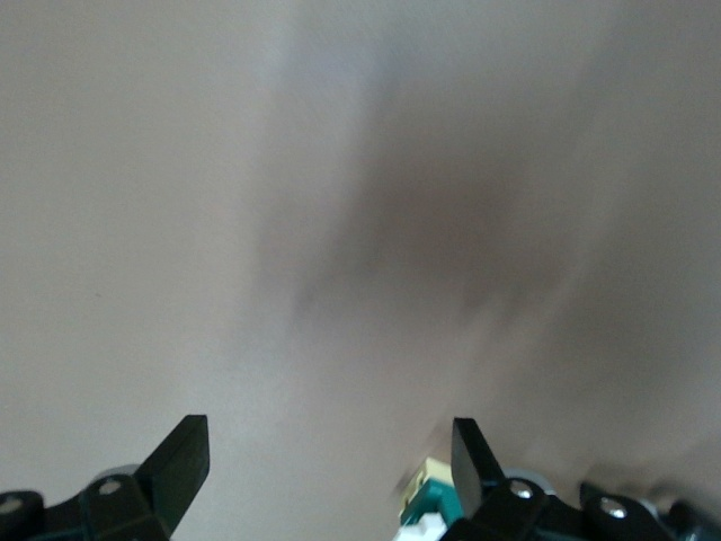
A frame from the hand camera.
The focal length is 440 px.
1. Is the switch at (x=426, y=498) nearer to the camera than the surface at (x=675, y=126), or the other way round?
The surface at (x=675, y=126)
2. distance the switch at (x=426, y=498) and the surface at (x=277, y=287)
161 mm
3. Quick one: depth of the surface at (x=702, y=523)?
282 mm
